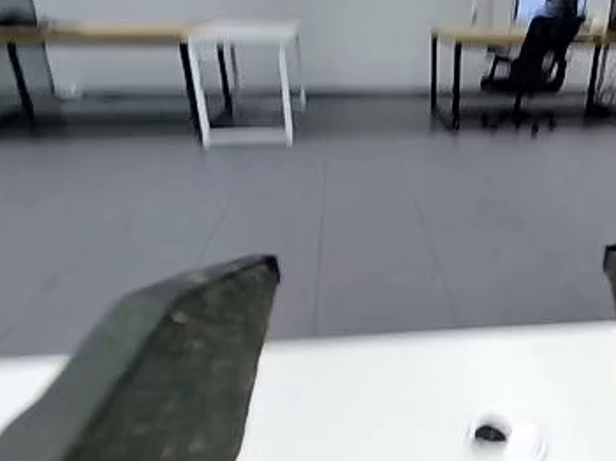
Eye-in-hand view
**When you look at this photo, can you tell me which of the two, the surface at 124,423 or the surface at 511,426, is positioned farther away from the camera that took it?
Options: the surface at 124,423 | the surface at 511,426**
the surface at 511,426

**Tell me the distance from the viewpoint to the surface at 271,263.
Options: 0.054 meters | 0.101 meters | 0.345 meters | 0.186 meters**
0.101 meters

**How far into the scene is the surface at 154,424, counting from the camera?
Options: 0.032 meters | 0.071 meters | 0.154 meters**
0.071 meters

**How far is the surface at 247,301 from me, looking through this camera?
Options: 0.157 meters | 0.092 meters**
0.092 meters

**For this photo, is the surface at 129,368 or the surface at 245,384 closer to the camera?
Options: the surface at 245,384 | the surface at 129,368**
the surface at 129,368

